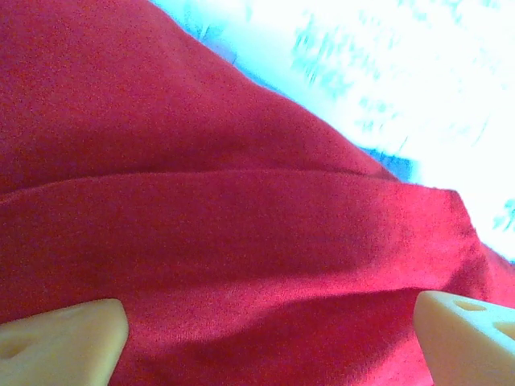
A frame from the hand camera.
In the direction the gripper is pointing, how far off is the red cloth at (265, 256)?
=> 13 millimetres
